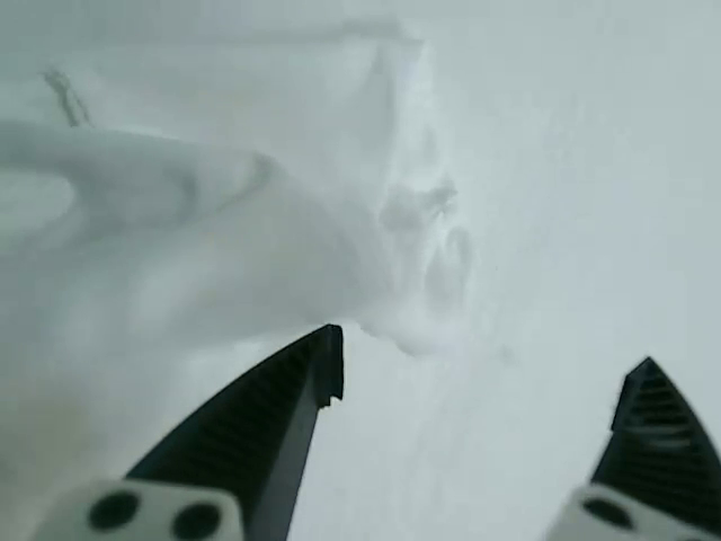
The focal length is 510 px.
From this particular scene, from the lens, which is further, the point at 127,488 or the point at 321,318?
the point at 321,318

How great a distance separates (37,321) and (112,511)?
0.156m

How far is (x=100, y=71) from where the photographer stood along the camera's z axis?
0.619ft

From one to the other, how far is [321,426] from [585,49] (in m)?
0.190

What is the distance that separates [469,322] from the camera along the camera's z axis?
0.218 m

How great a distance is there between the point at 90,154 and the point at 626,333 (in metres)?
0.232

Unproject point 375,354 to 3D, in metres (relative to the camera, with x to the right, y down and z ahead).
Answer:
(0.002, 0.036, 0.216)

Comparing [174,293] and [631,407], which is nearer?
[631,407]

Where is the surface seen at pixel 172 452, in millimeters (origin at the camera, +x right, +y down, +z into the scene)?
(-34, 31, 88)

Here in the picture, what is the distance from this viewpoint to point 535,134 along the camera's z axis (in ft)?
0.685

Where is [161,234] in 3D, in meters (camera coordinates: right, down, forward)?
(-0.081, -0.014, 0.198)

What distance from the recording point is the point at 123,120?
0.629 ft

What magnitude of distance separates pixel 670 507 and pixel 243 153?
0.572 ft

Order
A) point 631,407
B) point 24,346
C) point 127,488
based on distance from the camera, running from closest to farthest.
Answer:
point 127,488, point 631,407, point 24,346

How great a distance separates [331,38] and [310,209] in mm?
65

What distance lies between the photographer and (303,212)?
0.204 metres

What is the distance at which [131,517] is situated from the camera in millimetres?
71

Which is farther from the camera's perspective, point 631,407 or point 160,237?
point 160,237

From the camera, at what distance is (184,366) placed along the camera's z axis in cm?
20.9

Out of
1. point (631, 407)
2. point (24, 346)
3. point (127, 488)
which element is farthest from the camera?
point (24, 346)

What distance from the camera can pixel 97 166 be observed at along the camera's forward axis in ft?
0.627

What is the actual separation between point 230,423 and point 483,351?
0.146 metres

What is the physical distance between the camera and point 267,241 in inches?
8.03
